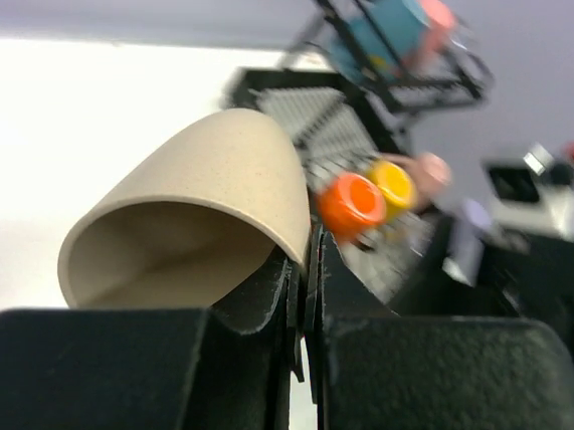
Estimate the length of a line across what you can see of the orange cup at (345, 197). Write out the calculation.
Real size ≈ 7.9 cm
Edges: (333, 180), (366, 229)
Size in the image = √((366 − 333)² + (229 − 180)²) = 59 px
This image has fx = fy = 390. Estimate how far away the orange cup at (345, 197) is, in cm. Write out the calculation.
Distance from the camera = focal length × real size / size in the image = 390 × 7.9 / 59 = 52.2 cm
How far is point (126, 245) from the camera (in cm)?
14.2
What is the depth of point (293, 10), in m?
0.757
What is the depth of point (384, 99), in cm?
43.8
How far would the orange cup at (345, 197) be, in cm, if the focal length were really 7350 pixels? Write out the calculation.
Distance from the camera = focal length × real size / size in the image = 7350 × 7.9 / 59 = 984.2 cm
